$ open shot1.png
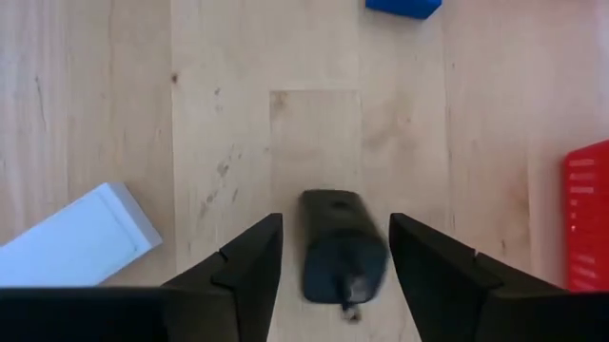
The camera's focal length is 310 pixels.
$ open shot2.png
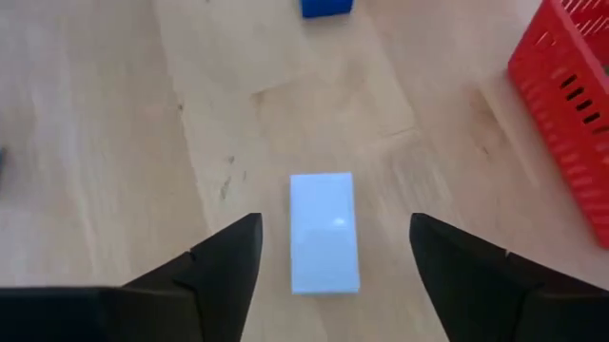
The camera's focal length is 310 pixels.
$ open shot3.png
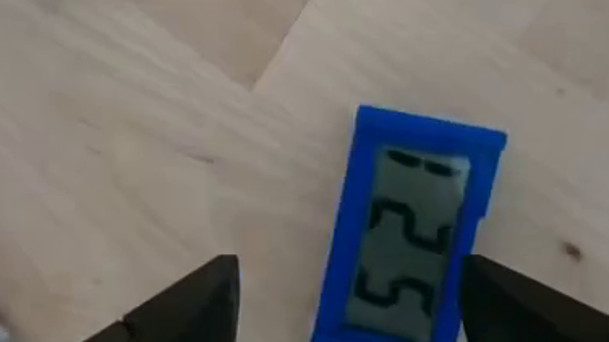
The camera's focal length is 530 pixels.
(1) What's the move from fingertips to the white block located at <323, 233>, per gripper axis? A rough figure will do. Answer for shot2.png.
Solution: left by 2 mm, then down by 29 mm, then forward by 41 mm
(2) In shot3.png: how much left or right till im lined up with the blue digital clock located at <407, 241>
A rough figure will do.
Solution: right by 16 mm
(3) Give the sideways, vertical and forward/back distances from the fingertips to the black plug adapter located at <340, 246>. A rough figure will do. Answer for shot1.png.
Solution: right by 0 mm, then down by 3 mm, then back by 10 mm
